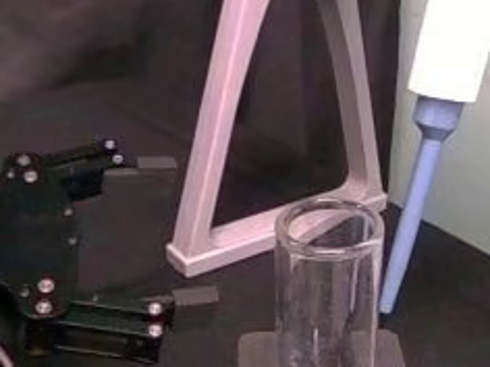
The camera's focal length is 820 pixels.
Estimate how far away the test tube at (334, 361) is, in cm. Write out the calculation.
Actual size ≈ 1.6 cm
Edges: (279, 361), (372, 361)
Size in pixels = 372 - 279 = 93 px
Distance = focal length * actual size / size in pixels = 820 * 1.6 / 93 = 14.1 cm
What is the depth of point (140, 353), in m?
0.324
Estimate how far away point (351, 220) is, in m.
0.141
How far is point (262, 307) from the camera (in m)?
0.480
